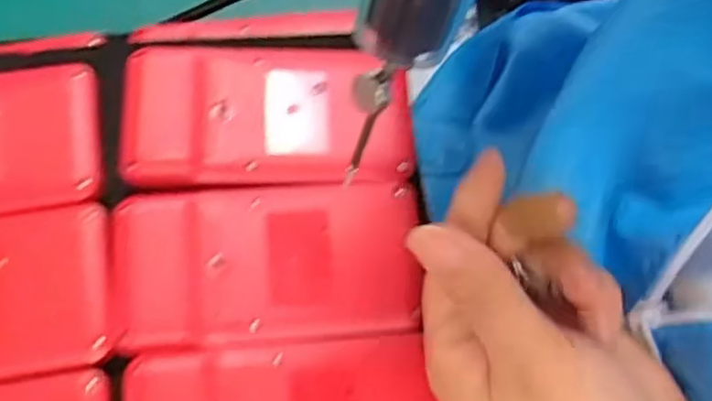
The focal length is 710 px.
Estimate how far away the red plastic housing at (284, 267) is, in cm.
27.9
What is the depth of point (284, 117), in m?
0.29
